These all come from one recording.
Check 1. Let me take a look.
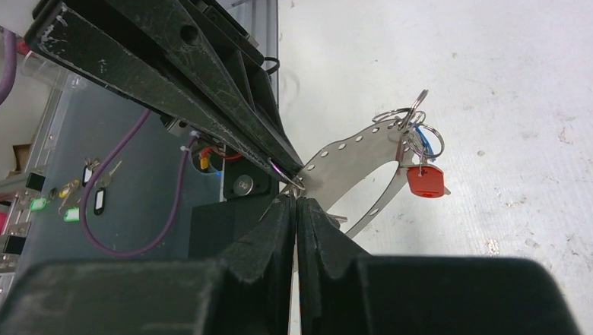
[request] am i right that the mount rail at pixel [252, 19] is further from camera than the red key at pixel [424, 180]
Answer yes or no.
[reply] yes
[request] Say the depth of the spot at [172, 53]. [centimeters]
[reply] About 14.6 centimetres.
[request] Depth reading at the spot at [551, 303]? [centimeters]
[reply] The camera is 3.1 centimetres from the spot at [551, 303].
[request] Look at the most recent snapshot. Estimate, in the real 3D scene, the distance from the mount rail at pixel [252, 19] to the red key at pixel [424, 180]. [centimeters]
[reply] 49.5 centimetres or so.
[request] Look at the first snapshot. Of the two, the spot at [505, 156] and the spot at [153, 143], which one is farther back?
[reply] The spot at [153, 143] is farther.
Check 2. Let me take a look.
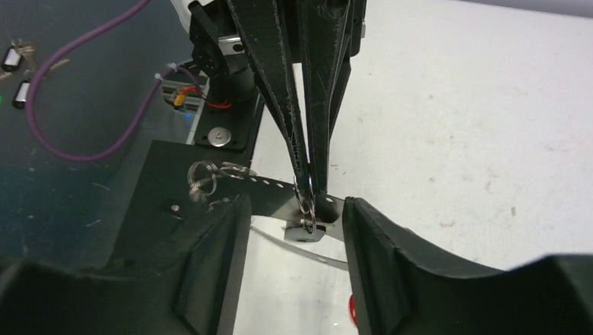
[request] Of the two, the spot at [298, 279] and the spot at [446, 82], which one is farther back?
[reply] That would be the spot at [446, 82].
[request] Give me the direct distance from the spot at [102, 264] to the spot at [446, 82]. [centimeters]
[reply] 52.7 centimetres or so.
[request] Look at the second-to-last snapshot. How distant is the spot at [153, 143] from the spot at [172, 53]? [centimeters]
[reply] Approximately 45.6 centimetres.
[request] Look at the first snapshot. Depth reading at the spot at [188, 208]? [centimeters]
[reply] About 47.7 centimetres.
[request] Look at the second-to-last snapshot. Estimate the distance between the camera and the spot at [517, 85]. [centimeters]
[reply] I'd say 36.0 centimetres.
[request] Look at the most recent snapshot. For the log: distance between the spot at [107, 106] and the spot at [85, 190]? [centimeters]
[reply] Roughly 12.3 centimetres.
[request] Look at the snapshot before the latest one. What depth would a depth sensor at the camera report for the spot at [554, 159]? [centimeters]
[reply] It's roughly 31.9 centimetres from the lens.
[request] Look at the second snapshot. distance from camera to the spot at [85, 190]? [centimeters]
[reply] Looks like 40.8 centimetres.
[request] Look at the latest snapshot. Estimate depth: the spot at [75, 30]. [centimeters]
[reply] The depth is 51.3 centimetres.
